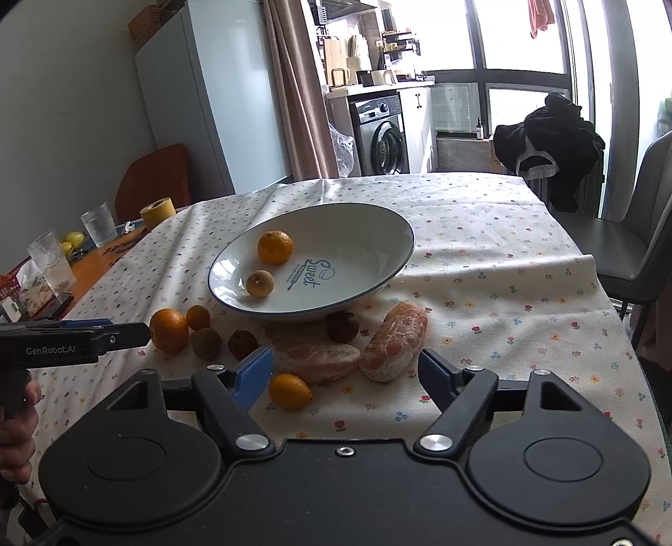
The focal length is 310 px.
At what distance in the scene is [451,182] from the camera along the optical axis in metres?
0.509

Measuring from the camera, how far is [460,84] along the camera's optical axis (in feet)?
7.544

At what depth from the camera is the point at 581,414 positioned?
0.054 meters

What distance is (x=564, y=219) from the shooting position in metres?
0.935

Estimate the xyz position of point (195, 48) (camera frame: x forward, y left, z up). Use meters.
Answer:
(0.797, 0.531, 0.815)

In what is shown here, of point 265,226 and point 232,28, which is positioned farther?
point 232,28

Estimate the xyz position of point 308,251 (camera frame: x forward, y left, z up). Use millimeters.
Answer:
(364, 42, 30)

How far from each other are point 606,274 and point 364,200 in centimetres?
73.7

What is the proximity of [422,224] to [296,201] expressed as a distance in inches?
9.87

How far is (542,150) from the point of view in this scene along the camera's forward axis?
0.927 m

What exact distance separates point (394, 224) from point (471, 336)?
0.150 m

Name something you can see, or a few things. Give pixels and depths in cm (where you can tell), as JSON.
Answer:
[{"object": "white bowl", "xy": [377, 235], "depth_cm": 33.6}, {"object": "yellow tape roll", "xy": [157, 211], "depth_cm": 59.3}, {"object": "small yellowish fruit", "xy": [260, 283], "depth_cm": 28.9}, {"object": "small yellow-orange fruit", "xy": [289, 390], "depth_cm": 19.2}, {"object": "grey chair", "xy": [630, 235]}]

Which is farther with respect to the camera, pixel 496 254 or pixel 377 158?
pixel 377 158

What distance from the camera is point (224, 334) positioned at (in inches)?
10.74

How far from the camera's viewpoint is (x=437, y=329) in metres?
0.238

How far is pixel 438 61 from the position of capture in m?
2.275

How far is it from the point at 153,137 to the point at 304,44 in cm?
84.4

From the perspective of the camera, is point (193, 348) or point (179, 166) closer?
point (193, 348)
